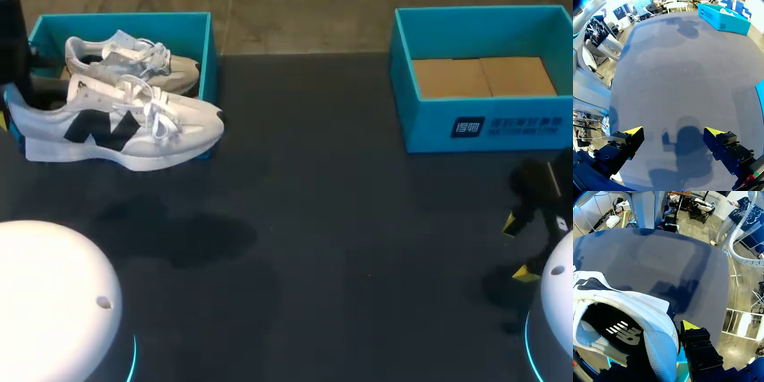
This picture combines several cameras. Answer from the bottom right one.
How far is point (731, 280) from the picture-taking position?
1335 millimetres

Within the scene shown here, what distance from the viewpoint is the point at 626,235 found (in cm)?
42.6

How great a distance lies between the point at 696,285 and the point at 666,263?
191 mm

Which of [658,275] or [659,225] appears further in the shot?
[659,225]

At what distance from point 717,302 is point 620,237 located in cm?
73.1

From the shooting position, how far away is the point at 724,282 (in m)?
0.445

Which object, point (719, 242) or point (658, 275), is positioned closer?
point (658, 275)

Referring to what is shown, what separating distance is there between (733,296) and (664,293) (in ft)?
5.139

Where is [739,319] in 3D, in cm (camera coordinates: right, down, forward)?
(150.7, 71.7, 122.7)

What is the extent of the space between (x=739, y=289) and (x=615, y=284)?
2.056 metres

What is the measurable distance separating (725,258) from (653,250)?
0.496 meters

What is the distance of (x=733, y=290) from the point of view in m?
1.307

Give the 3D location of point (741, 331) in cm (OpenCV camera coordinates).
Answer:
(104.5, 65.6, 74.5)

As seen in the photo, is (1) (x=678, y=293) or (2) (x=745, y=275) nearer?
(1) (x=678, y=293)

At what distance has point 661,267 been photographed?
1.356 feet

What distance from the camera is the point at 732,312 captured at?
1.118 metres

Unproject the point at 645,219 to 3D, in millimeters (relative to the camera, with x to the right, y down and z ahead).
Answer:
(-249, -666, 625)

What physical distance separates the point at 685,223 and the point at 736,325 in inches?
97.01

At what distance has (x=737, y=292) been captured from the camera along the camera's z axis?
1.317 meters

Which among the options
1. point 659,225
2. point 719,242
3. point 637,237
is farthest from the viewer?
point 719,242

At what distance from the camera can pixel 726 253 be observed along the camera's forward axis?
1.610 ft

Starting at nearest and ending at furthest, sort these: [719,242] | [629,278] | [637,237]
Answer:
[629,278] → [637,237] → [719,242]

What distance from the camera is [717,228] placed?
1.554 m
